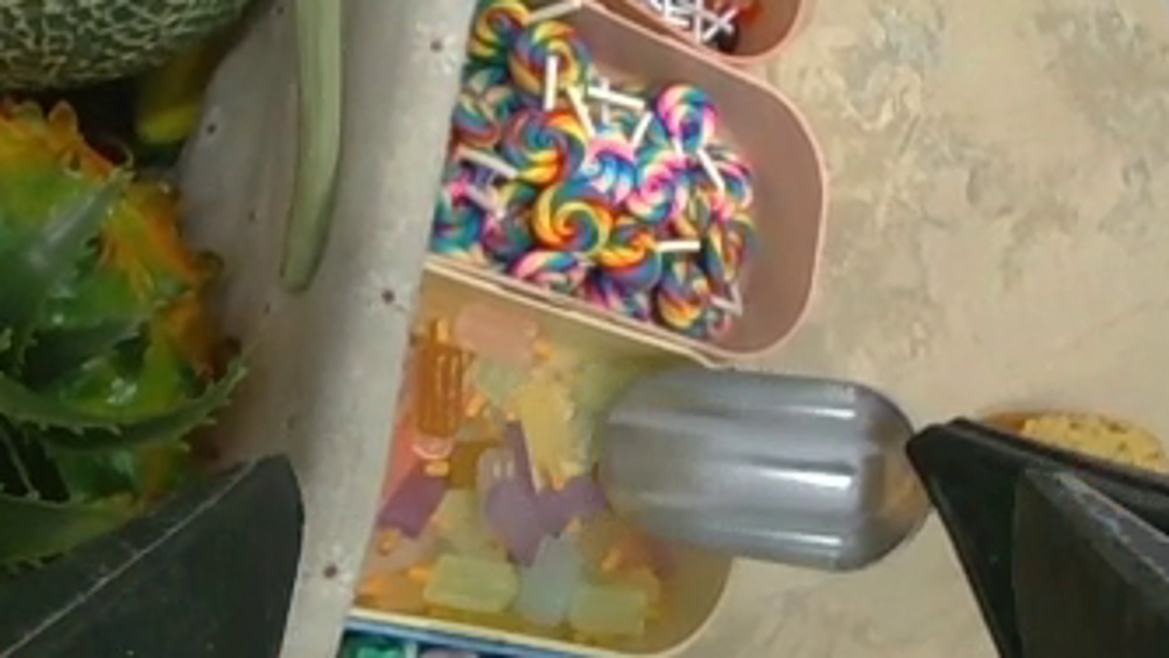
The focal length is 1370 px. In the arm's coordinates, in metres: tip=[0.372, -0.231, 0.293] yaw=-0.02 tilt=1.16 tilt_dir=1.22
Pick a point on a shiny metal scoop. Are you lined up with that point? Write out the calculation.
Shiny metal scoop: pixel (722, 460)
Where the gripper would land if it went straight down: (55, 522)
Gap right in the picture ≈ 0.172 m
Gap up in the picture ≈ 0.020 m
Picture right, in the arm's axes = (cos(yaw), sin(yaw)) = (cos(-0.02), sin(-0.02)) = (1.000, -0.020)
Picture up, in the arm's axes = (-sin(yaw), cos(yaw)) = (0.020, 1.000)
Move = gap right × picture right + gap up × picture up = 0.172 × (1.000, -0.020) + 0.020 × (0.020, 1.000) = (0.172, 0.017) m
New position = tip + move = (0.372, -0.231) + (0.172, 0.017) = (0.544, -0.214) m
Distance to move = √(0.172² + 0.017²) = 0.173 m
Lined up (within 0.02 m)? 0.173 ≥ 0.02, so no
